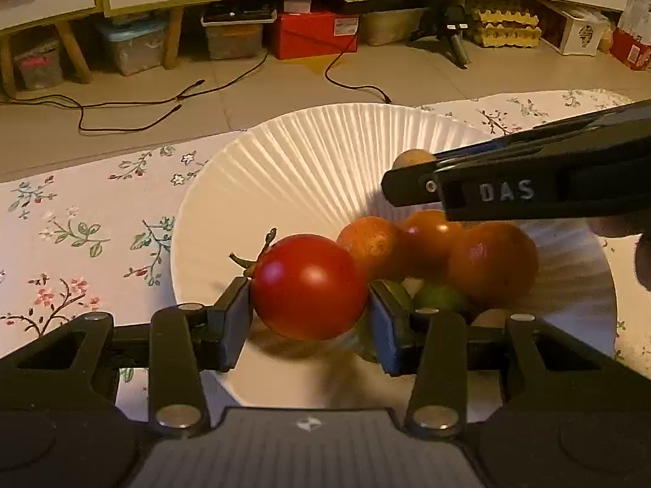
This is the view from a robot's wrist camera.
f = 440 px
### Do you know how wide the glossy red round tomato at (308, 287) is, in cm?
3.7 centimeters

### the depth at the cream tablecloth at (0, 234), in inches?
8.5 inches

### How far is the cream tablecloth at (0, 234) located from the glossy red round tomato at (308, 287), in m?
0.205 meters

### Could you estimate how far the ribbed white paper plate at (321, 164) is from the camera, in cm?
23.9 centimeters

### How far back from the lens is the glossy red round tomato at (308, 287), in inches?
5.1 inches

